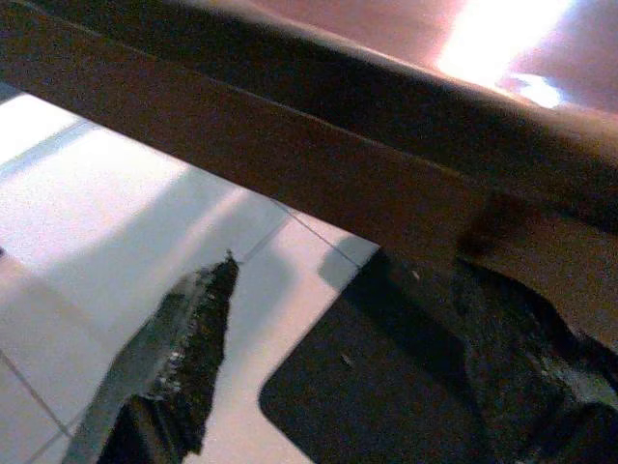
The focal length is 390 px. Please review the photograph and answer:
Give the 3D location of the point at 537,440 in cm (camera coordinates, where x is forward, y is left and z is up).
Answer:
(7.2, -4.2, -3.9)

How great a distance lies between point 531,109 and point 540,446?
62mm

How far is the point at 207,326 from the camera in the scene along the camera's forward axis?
86mm

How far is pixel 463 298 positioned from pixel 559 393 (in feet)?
0.121

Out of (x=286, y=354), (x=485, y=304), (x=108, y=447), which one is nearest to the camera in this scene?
(x=108, y=447)

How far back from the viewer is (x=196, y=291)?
3.66 inches

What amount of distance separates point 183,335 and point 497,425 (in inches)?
2.68

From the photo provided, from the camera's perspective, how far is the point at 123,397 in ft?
0.229

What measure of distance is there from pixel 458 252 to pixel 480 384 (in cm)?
3.7

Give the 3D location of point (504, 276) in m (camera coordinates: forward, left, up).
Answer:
(0.094, -0.047, -0.012)

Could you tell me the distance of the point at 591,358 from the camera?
7.0 centimetres

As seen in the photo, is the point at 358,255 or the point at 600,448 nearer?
the point at 600,448

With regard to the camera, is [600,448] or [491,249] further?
[491,249]

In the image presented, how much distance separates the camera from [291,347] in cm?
72.7

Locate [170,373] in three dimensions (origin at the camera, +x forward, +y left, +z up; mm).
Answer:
(74, 26, -28)

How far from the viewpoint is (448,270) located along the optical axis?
0.388ft

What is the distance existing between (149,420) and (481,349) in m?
0.071

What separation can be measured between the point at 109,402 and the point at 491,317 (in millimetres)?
80

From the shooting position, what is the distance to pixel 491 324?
8.7cm

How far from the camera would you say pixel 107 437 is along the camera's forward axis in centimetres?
6.6

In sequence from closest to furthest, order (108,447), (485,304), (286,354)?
(108,447) < (485,304) < (286,354)

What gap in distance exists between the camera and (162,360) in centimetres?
7.6

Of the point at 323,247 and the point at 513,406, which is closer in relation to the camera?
the point at 513,406
